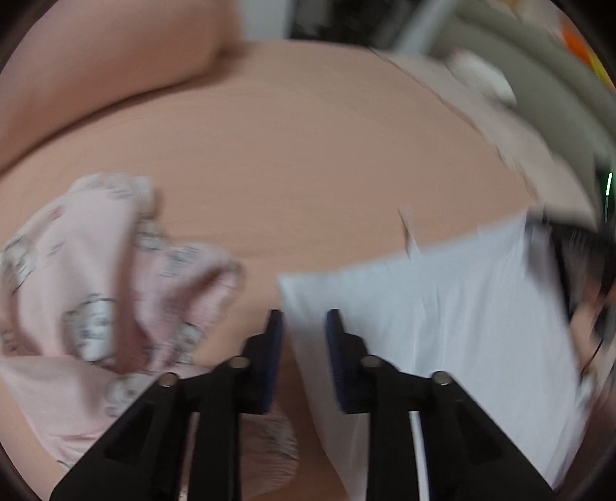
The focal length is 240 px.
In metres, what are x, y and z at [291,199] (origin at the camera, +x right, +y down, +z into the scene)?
(-0.006, -0.031, 0.123)

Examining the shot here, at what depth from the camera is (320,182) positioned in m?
0.132

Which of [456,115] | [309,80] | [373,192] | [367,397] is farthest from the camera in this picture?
[456,115]

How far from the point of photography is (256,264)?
0.336ft

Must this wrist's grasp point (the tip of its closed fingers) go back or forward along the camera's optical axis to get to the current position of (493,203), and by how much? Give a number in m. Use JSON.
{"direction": "forward", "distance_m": 0.034}

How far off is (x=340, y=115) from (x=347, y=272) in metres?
0.151

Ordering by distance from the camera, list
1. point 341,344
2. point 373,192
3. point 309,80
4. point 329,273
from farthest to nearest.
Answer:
1. point 309,80
2. point 373,192
3. point 329,273
4. point 341,344

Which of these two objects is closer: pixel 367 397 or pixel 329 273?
pixel 367 397

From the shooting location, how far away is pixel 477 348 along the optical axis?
9.6 cm

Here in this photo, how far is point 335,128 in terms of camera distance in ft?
0.548

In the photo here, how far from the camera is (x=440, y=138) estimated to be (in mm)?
204

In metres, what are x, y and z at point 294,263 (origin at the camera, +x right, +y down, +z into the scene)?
(-0.004, 0.002, 0.105)

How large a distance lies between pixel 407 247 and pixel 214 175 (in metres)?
0.115

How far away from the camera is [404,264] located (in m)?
0.114

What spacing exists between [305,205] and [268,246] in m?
0.031

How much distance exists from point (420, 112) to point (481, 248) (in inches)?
8.12

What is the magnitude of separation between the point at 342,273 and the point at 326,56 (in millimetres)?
415

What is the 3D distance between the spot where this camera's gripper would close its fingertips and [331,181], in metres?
0.081

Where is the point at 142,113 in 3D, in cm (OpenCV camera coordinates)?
(-15.3, -13.7, 15.5)

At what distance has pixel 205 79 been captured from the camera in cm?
20.0

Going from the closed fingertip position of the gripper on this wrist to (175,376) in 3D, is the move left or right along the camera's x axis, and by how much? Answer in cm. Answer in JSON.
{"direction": "left", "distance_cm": 4.0}

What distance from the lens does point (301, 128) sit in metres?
0.160

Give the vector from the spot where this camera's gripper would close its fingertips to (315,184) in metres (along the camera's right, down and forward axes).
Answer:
(0.007, -0.077, 0.001)

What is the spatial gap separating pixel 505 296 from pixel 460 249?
50mm

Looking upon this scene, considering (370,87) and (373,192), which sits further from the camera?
(370,87)

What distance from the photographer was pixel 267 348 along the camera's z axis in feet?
0.244
